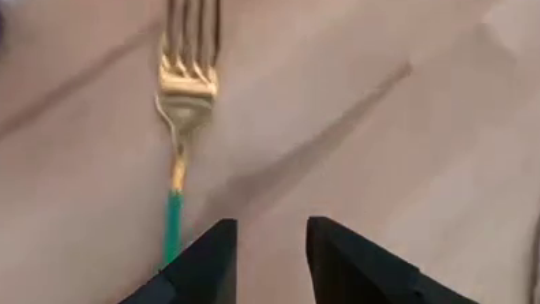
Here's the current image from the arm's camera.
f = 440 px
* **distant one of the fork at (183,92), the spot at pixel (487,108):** spot at pixel (487,108)
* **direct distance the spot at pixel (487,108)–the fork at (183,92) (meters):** 0.14
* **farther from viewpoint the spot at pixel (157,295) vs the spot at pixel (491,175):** spot at pixel (491,175)
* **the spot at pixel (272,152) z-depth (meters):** 0.19
